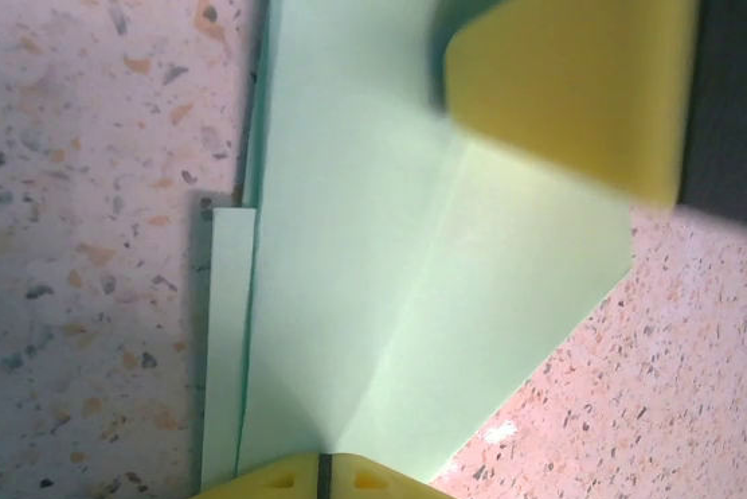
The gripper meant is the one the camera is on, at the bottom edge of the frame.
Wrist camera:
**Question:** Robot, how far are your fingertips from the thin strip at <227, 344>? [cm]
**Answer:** 3cm

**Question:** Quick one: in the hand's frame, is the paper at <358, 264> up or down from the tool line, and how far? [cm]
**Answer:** up by 4cm

